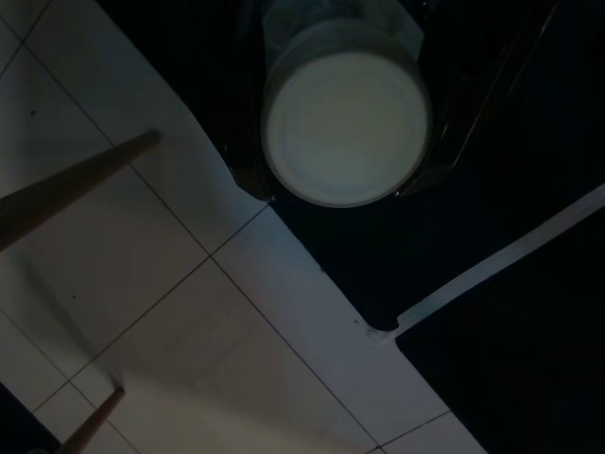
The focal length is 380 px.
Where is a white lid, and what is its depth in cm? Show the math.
Position in the image: (347, 123)
Opposite edges: (267, 120), (426, 137)
Size in pixels = √((426 - 267)² + (137 - 120)²) = 160 px
Physical size ≈ 3.1 cm
Distance = focal length × physical size / size in pixels = 380 × 3.1 / 160 = 7.4 cm
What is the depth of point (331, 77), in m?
0.066
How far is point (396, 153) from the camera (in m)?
0.074
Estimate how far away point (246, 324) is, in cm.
89.6
